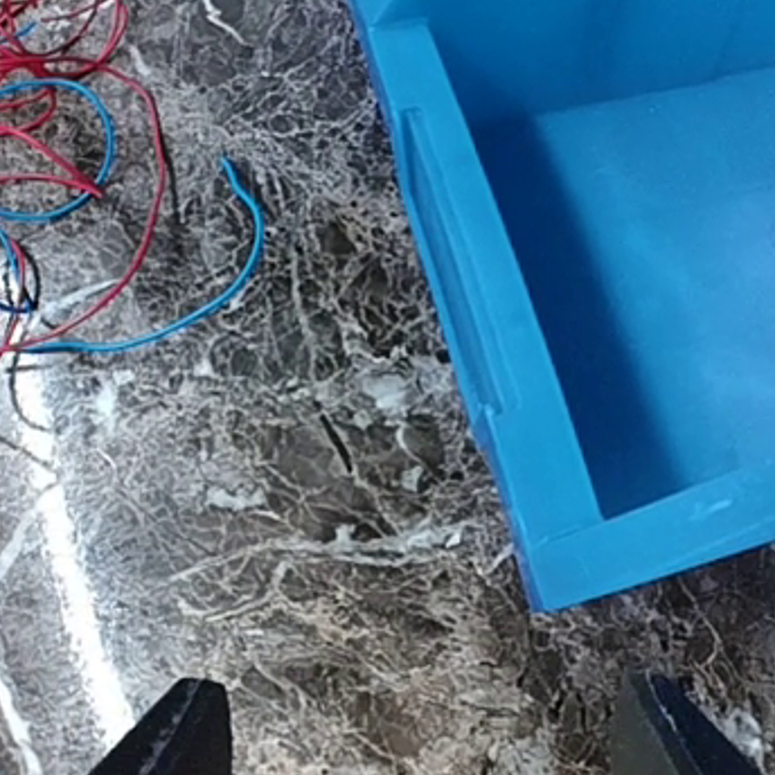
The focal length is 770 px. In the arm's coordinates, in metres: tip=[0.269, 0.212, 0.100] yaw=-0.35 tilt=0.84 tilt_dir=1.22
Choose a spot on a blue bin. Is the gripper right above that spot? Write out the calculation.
Blue bin: pixel (767, 77)
Spot straight below the gripper: (422, 679)
Gap right in the image ≈ 0.120 m
Gap up in the image ≈ 0.182 m
Image right, in the arm's axes = (cos(yaw), sin(yaw)) = (cos(-0.35), sin(-0.35)) = (0.939, -0.343)
Image up, in the arm's axes = (-sin(yaw), cos(yaw)) = (0.343, 0.939)
Move = gap right × image right + gap up × image up = 0.120 × (0.939, -0.343) + 0.182 × (0.343, 0.939) = (0.175, 0.130) m
New position = tip + move = (0.269, 0.212) + (0.175, 0.130) = (0.444, 0.342) m
Length of the move = √(0.175² + 0.130²) = 0.218 m
Lined up (within 0.02 m)? 0.218 ≥ 0.02, so no
